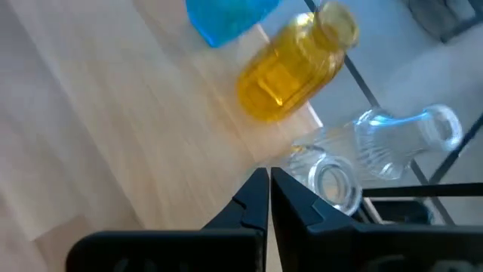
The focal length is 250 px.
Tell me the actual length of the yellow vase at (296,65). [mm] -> 115 millimeters or so.
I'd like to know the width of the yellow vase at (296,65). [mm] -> Close to 52 millimeters.
